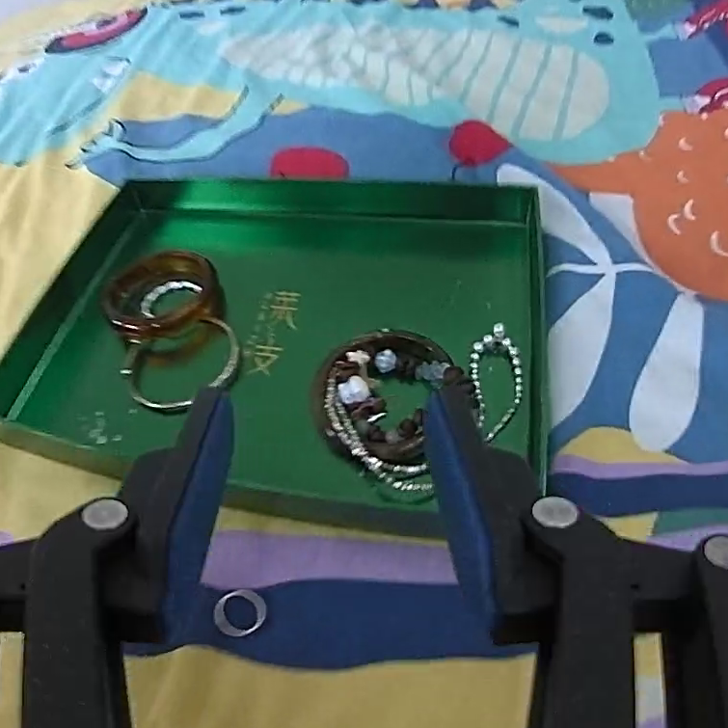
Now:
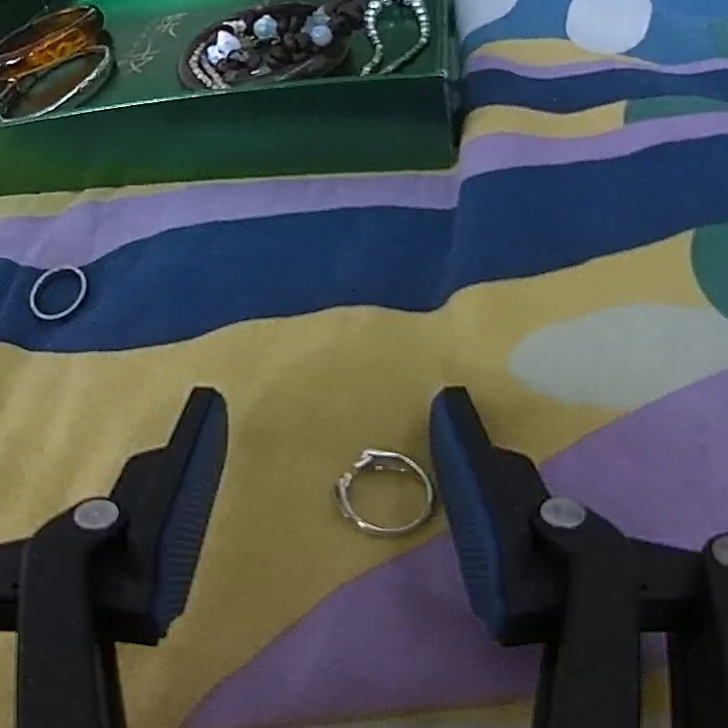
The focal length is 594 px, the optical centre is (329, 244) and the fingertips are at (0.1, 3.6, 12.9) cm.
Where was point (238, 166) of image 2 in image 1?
[373, 524]
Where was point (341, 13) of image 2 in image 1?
[454, 368]
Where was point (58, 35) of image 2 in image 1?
[180, 303]
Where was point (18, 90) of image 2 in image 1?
[142, 350]
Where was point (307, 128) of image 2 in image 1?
[427, 510]
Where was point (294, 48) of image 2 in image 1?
[419, 422]
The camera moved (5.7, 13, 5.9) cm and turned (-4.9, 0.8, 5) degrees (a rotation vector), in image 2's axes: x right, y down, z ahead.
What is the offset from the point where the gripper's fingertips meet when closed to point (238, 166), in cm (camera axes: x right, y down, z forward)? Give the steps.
Same point in image 1: (373, 524)
Lens distortion: too large to triangulate
Depth by eye ≈ 19.0 cm
Right of the camera = (x - centre x) * depth / focal length = (238 - 329) * 19.0 / 594 = -2.9 cm
Down from the camera = (y - centre y) * depth / focal length = (166 - 244) * 19.0 / 594 = -2.5 cm
Offset = (right, down, depth) - fingertips = (-2.9, -2.5, 19.0) - (0.1, 3.6, 12.9) = (-3.0, -6.1, 6.1) cm
Between the fingers? no
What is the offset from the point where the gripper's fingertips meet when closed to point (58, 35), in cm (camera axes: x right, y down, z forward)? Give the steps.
Same point in image 1: (180, 303)
Lens distortion: too large to triangulate
Depth by eye ≈ 28.1 cm
Right of the camera ≈ -14.6 cm
Down from the camera ≈ -11.2 cm
Offset = (right, down, depth) - fingertips = (-14.6, -11.2, 28.1) - (0.1, 3.6, 12.9) = (-14.7, -14.8, 15.2) cm
Between the fingers? no
